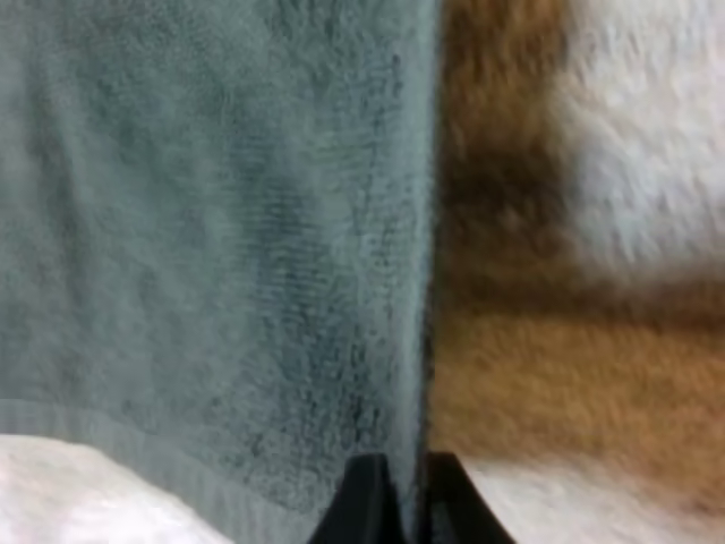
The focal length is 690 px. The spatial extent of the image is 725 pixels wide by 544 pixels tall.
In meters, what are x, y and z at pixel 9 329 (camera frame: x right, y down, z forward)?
(-0.103, 0.013, 0.199)

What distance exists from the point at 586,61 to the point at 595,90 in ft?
0.039

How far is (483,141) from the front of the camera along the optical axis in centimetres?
12.7

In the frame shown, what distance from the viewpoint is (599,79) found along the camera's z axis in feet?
0.406

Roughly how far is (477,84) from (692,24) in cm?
3.7

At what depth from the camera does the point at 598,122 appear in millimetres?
117

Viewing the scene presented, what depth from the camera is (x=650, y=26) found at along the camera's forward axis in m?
0.122

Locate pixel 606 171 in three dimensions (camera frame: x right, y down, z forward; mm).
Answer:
(41, -19, 121)

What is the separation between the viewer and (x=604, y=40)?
0.126 m

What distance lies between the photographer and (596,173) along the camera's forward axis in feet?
0.399

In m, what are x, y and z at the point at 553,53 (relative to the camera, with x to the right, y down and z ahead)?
(0.035, -0.045, 0.135)

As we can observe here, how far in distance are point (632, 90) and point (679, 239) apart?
0.029 meters

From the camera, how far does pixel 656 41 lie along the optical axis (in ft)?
0.400

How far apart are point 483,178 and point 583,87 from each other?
23mm

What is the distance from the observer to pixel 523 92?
0.134m

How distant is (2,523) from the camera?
27.1cm

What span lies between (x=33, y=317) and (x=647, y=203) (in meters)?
0.161
